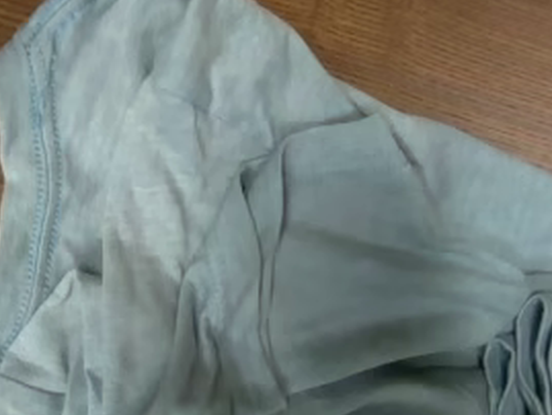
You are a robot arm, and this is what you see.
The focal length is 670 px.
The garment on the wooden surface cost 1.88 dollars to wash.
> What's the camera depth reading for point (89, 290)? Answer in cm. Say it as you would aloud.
Twenty-five centimetres.
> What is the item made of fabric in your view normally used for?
Wearing as clothing
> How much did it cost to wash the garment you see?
It cost 1.88 dollars to wash the garment.
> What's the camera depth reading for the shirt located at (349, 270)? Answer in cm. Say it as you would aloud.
Twenty-nine centimetres.
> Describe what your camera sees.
A pale blue-green garment lies crumpled on a brown surface with a wood grain. It has many folds and wrinkles, and a stitched seam runs along its left side. The brown surface shows mostly at the upper right.
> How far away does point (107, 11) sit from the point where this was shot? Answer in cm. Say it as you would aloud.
Twenty-three centimetres.
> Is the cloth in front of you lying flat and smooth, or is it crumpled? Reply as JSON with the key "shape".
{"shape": "crumpled"}
